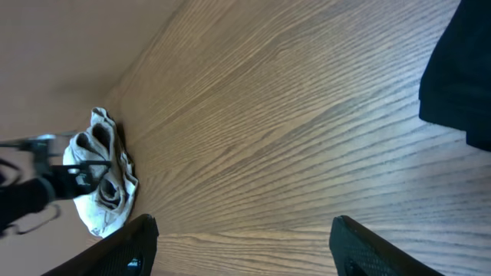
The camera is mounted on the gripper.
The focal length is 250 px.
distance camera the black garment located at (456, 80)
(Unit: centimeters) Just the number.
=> 17.5
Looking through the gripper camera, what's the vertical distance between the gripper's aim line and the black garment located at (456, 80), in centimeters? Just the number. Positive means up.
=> 3.5
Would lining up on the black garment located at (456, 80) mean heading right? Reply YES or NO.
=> YES
